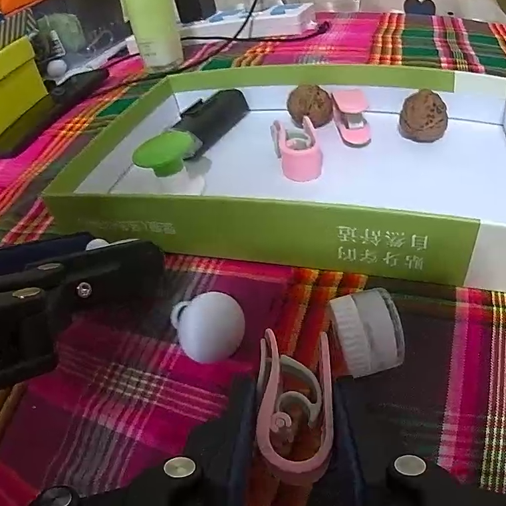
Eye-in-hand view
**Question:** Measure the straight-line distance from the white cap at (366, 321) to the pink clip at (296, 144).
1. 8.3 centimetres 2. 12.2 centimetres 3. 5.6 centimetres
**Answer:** 2.

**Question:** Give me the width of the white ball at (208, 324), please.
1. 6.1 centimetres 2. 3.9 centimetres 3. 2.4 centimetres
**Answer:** 3.

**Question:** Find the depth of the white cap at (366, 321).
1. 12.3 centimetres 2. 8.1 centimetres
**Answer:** 1.

